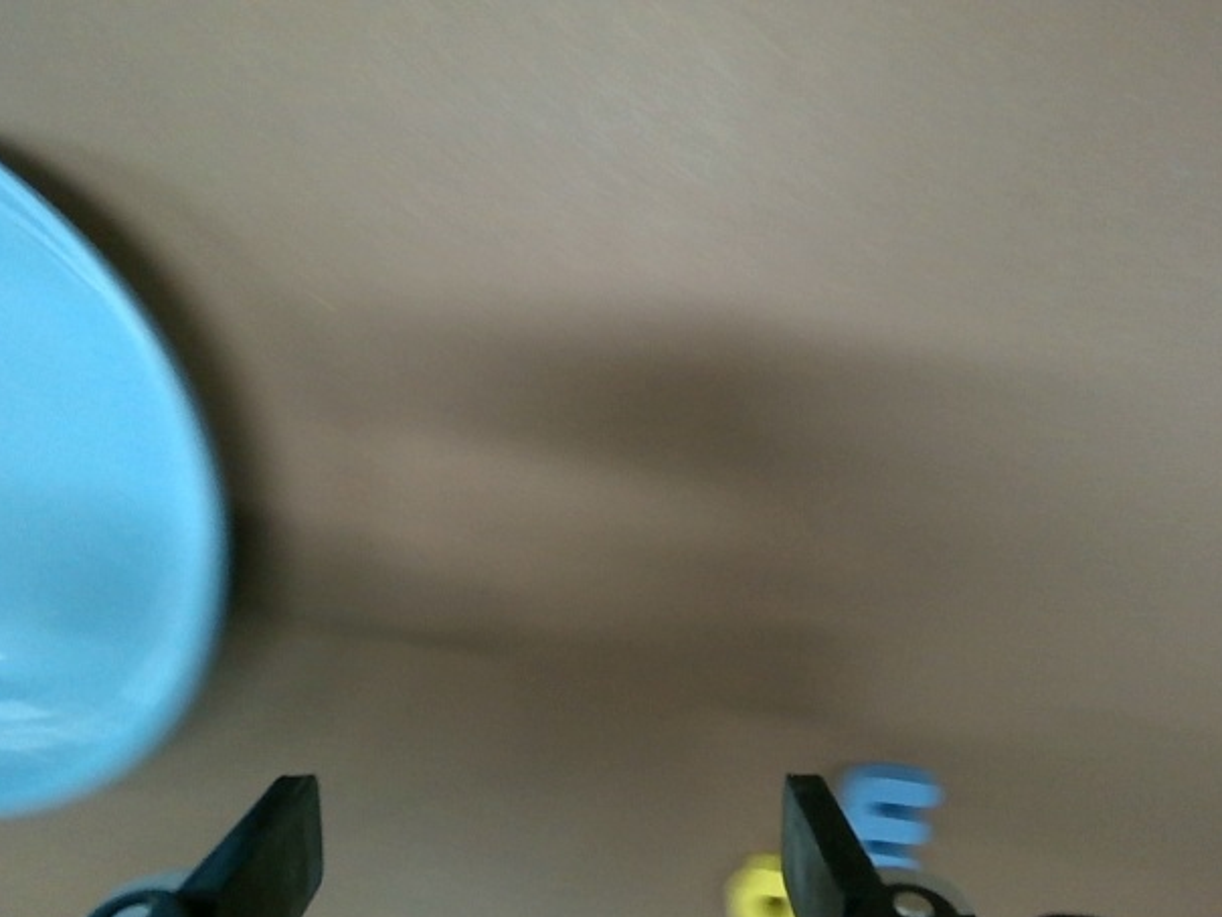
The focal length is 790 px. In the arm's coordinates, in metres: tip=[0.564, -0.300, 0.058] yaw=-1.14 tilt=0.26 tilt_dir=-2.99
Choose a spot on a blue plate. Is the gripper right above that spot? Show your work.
Blue plate: pixel (85, 505)
Where the gripper would land: (582, 637)
Offset right in the picture ≈ -0.136 m
Offset up in the picture ≈ 0.042 m
Picture right, in the arm's axes = (cos(yaw), sin(yaw)) = (cos(-1.14), sin(-1.14)) = (0.418, -0.909)
Picture up, in the arm's axes = (-sin(yaw), cos(yaw)) = (0.909, 0.418)
Move = offset right × picture right + offset up × picture up = -0.136 × (0.418, -0.909) + 0.042 × (0.909, 0.418) = (-0.019, 0.141) m
New position = tip + move = (0.564, -0.300) + (-0.019, 0.141) = (0.545, -0.159) m
Length of the move = √((-0.019)² + 0.141²) = 0.142 m
Lined up (within 0.02 m)? 0.142 ≥ 0.02, so no
